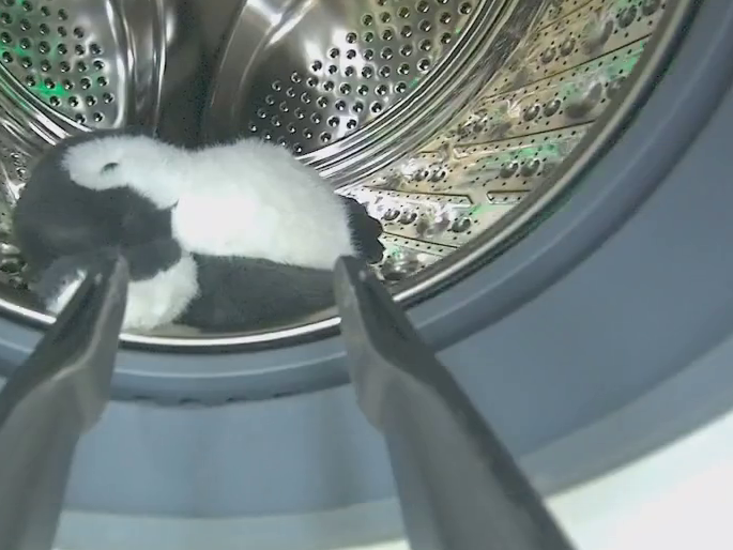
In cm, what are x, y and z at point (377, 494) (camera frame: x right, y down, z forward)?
(0.2, 6.4, 16.2)

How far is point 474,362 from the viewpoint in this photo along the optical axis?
180 millimetres

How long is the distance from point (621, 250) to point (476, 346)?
0.167ft

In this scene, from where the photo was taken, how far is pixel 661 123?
14.6cm

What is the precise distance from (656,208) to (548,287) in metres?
0.04

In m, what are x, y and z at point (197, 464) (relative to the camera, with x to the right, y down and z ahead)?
(-0.058, 0.067, 0.178)

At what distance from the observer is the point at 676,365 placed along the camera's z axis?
0.457ft

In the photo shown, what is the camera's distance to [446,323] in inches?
7.65

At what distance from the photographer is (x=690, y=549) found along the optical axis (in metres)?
0.20

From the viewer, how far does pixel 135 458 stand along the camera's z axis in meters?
0.18

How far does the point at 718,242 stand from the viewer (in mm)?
134

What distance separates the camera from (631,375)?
0.480ft

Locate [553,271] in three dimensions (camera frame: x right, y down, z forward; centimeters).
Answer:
(5.4, -0.1, 17.2)

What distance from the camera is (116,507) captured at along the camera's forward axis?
16.1 centimetres

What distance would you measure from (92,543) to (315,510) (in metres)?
0.08
